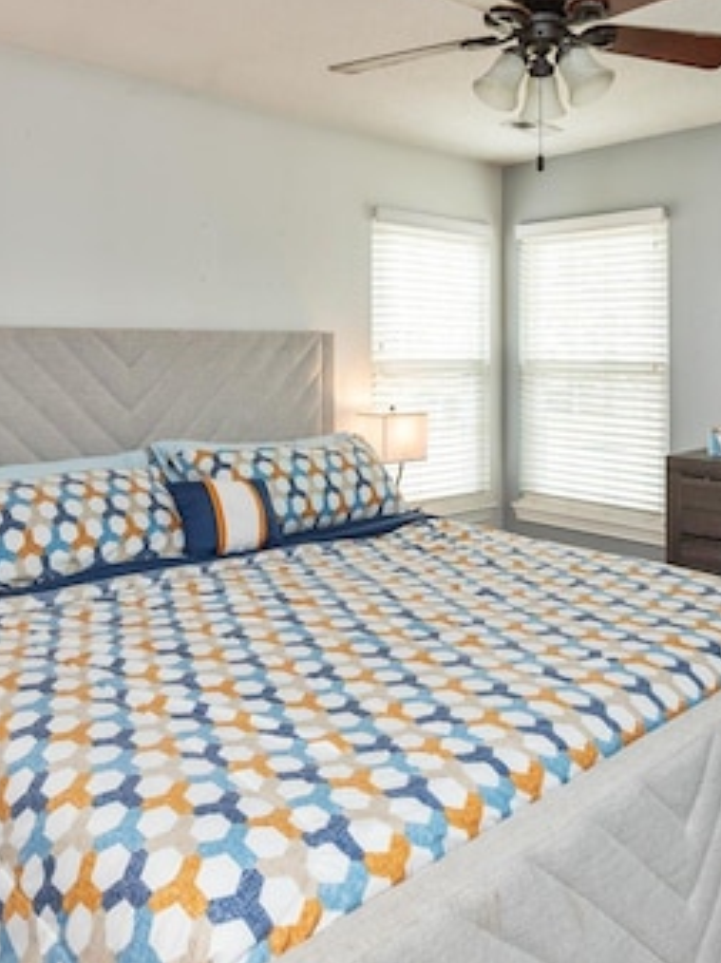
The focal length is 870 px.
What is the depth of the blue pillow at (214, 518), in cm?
282.0
